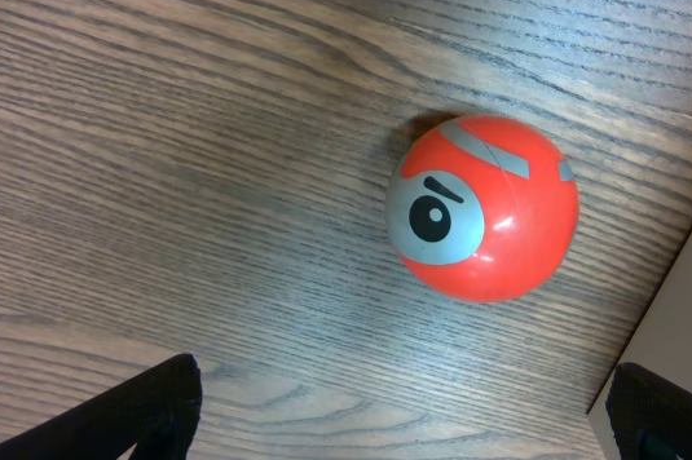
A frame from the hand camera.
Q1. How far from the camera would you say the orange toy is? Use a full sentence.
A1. The orange toy is at a depth of 10.7 cm.

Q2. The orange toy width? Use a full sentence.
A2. To fit around the orange toy, the fingers should spread 5.3 cm.

